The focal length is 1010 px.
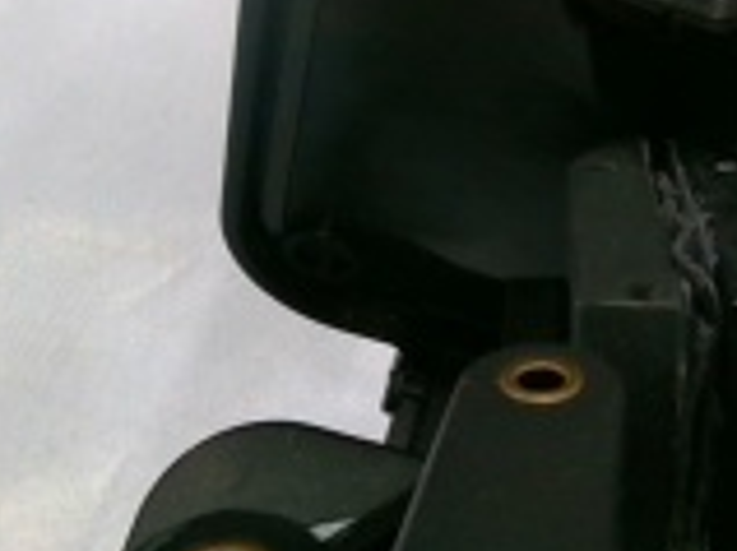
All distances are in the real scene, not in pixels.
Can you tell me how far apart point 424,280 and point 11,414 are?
0.393ft

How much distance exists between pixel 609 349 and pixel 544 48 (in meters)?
0.04

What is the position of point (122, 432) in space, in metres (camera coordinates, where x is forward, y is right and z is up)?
(0.221, -0.049, -0.032)

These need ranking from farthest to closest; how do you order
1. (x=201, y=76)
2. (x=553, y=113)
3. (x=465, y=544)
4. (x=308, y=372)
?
(x=201, y=76)
(x=308, y=372)
(x=553, y=113)
(x=465, y=544)

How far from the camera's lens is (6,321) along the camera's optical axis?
9.00 inches

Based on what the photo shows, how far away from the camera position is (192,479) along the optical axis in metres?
0.12

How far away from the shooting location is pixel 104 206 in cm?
24.3

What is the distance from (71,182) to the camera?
24.5cm

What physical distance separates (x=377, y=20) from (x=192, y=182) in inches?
6.07

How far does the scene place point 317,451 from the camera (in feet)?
0.40

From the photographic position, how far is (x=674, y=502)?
83mm

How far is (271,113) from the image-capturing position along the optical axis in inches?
4.38

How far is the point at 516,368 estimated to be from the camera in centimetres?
7.6

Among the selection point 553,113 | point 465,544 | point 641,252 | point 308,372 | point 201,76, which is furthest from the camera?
point 201,76

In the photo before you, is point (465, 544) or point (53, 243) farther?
point (53, 243)

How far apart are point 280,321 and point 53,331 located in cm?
4.7

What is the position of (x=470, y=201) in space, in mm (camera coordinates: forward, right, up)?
(121, 13, 9)

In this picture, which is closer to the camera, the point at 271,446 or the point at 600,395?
the point at 600,395

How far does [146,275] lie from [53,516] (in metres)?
0.05

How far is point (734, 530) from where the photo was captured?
0.274ft

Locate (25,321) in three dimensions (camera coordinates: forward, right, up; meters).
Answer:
(0.229, -0.070, -0.009)
